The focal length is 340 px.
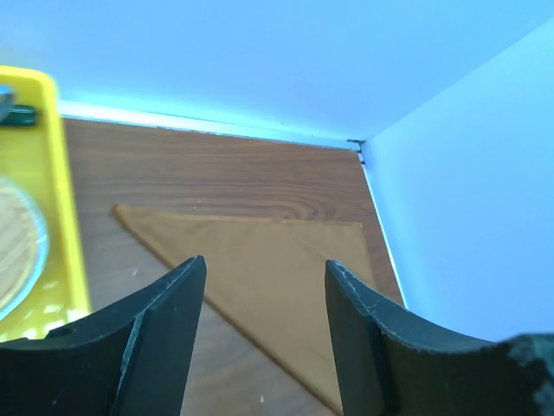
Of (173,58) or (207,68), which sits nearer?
(173,58)

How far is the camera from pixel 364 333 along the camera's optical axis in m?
0.081

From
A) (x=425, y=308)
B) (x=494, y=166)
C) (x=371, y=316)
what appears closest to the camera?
(x=371, y=316)

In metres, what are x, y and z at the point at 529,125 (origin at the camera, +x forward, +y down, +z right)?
(0.577, -0.148, 0.427)

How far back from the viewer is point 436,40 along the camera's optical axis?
1.756 ft

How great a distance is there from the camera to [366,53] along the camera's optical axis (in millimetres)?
526

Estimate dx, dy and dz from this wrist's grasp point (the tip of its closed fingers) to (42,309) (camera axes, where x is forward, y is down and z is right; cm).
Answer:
(21.0, 8.2, -25.0)

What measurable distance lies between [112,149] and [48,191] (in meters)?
0.100

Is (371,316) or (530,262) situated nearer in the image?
(371,316)

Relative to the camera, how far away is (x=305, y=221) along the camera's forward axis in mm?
619

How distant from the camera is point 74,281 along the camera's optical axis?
0.333 m

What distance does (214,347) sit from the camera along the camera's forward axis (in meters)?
0.449

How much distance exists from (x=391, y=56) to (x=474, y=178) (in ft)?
0.947

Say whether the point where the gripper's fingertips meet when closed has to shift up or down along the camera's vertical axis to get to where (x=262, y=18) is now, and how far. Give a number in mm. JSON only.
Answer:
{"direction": "up", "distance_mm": 263}

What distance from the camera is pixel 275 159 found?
0.630 metres

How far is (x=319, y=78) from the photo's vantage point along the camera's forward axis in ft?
1.836

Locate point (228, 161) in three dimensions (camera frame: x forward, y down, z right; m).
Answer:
(0.568, -0.083, -0.090)

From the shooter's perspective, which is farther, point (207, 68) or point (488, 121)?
point (488, 121)

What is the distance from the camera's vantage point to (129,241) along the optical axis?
0.435 metres

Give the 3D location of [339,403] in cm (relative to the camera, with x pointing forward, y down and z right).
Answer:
(52.5, 30.2, 9.0)

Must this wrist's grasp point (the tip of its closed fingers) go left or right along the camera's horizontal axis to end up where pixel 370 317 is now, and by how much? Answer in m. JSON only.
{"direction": "right", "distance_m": 0.030}

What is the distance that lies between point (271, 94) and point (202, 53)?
0.153 m

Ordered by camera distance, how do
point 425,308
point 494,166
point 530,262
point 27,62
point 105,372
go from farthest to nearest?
1. point 425,308
2. point 494,166
3. point 530,262
4. point 27,62
5. point 105,372

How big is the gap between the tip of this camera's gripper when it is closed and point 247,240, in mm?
390

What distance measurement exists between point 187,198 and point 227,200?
0.065 meters

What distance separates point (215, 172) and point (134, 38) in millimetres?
216

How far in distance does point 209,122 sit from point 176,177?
0.132 metres
